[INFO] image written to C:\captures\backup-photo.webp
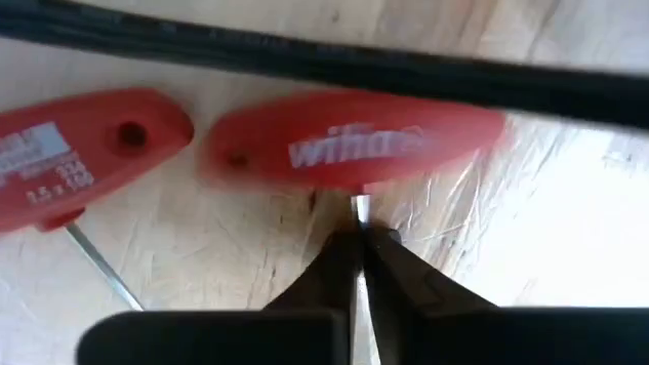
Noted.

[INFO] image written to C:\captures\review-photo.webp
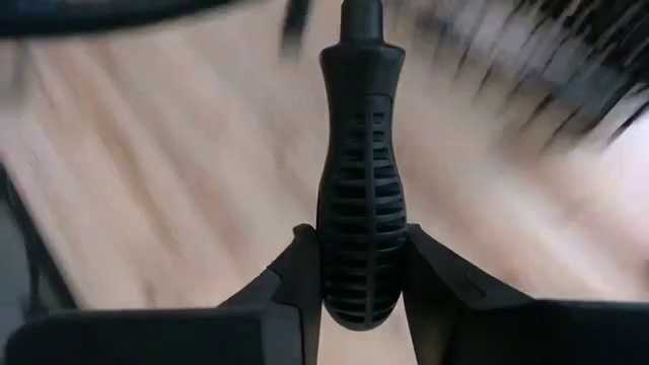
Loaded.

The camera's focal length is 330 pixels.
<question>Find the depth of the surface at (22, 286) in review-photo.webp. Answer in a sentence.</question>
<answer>Relative to the camera, the surface at (22, 286) in review-photo.webp sits at a depth of 33.2 cm.</answer>
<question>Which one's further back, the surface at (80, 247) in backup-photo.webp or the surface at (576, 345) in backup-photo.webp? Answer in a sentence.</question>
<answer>Of the surface at (80, 247) in backup-photo.webp and the surface at (576, 345) in backup-photo.webp, the one farther from the camera is the surface at (80, 247) in backup-photo.webp.</answer>
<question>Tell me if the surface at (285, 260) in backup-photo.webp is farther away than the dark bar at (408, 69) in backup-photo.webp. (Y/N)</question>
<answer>Y.</answer>
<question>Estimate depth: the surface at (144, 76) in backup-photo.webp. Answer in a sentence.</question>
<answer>The estimated depth of the surface at (144, 76) in backup-photo.webp from the camera is 6.3 cm.</answer>
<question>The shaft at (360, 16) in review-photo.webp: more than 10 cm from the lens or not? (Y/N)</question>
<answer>N.</answer>
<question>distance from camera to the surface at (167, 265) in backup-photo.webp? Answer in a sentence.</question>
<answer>The image puts the surface at (167, 265) in backup-photo.webp at a depth of 8.3 cm.</answer>
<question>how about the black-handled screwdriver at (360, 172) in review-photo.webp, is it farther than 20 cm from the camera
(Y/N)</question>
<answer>N.</answer>
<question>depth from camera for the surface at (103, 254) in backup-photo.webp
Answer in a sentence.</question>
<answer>Relative to the camera, the surface at (103, 254) in backup-photo.webp sits at a depth of 7.9 cm.</answer>
